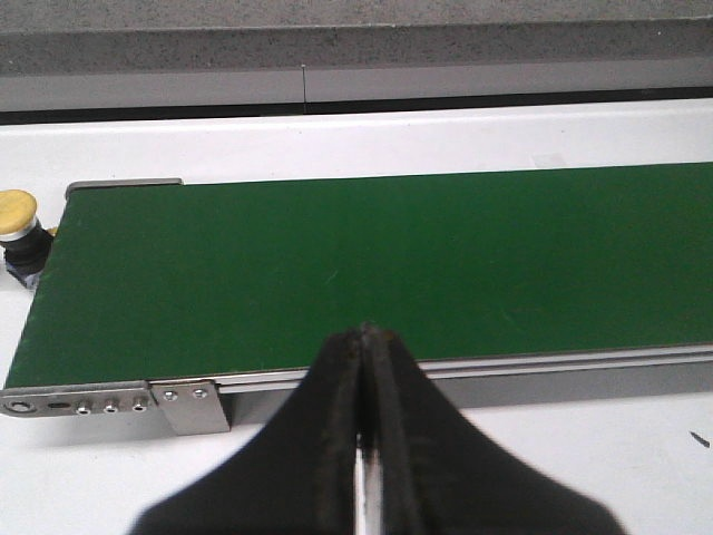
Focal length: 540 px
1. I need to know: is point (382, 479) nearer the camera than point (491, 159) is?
yes
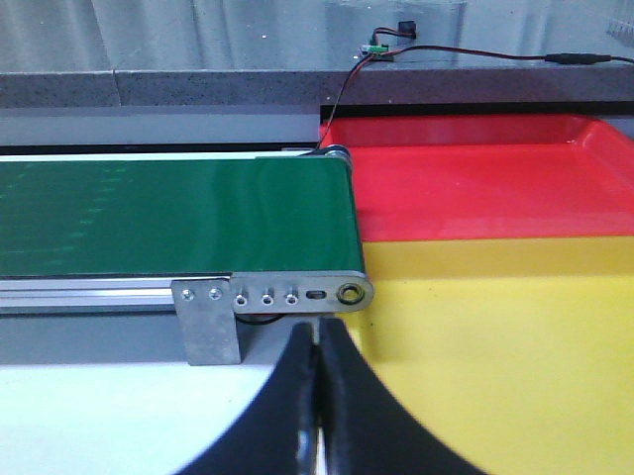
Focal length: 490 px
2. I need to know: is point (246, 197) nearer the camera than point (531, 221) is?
yes
